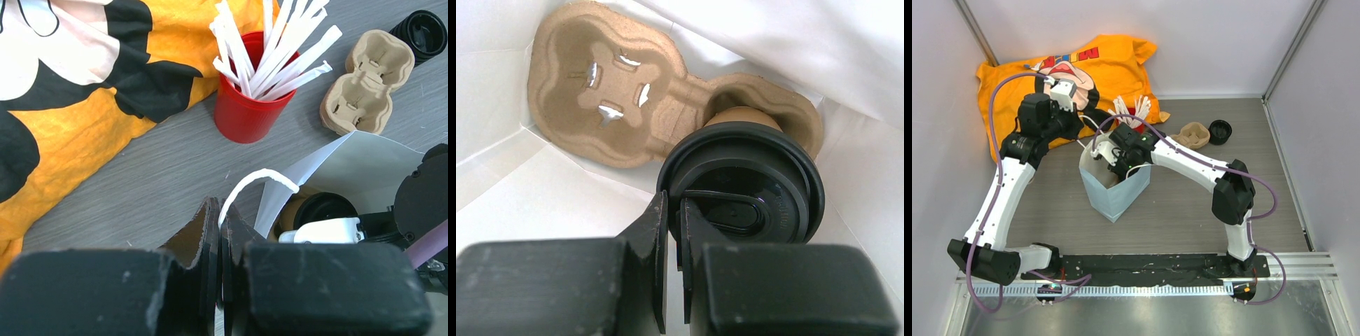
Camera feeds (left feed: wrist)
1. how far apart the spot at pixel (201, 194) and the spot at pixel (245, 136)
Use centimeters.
Around 12.0 centimetres.
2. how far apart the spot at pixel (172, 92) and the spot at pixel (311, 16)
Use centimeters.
Around 21.4 centimetres.
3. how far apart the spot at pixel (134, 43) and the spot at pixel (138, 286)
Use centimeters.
Around 35.1 centimetres.
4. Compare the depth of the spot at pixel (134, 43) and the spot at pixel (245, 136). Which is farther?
The spot at pixel (245, 136).
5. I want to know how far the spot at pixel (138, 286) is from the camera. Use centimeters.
Around 3.1 centimetres.
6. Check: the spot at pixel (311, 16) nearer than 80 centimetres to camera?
Yep.
